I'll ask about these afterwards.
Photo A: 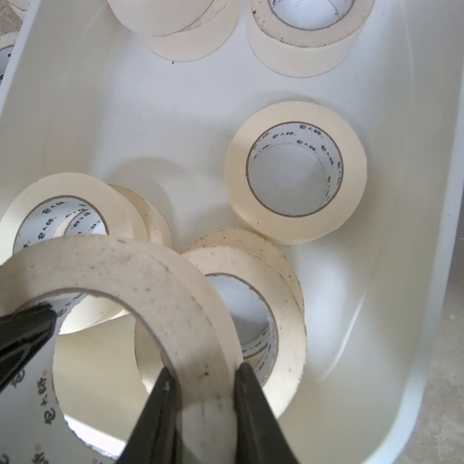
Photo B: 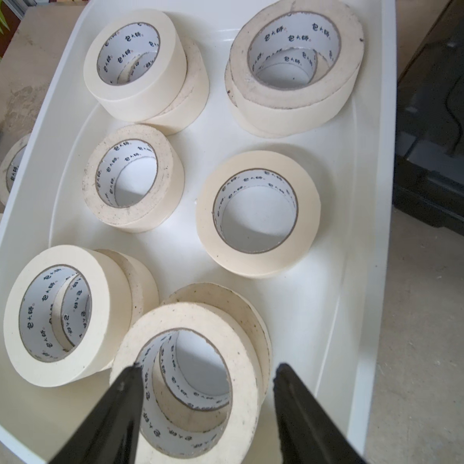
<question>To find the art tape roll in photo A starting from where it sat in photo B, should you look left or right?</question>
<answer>right</answer>
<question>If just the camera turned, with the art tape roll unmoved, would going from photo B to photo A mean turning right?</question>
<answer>no</answer>
